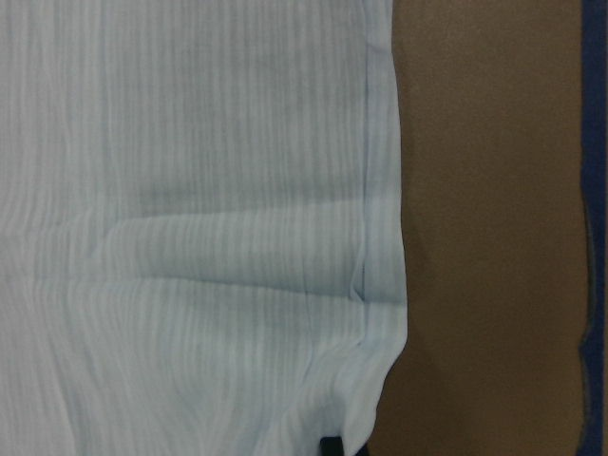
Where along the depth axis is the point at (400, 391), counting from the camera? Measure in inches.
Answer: 7.1
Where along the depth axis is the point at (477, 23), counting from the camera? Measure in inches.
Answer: 7.2
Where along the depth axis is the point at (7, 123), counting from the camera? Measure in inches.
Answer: 8.0
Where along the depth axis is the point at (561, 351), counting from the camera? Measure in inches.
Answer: 6.9
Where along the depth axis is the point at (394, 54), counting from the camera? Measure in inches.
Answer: 7.4
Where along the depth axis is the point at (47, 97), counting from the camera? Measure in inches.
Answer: 7.9
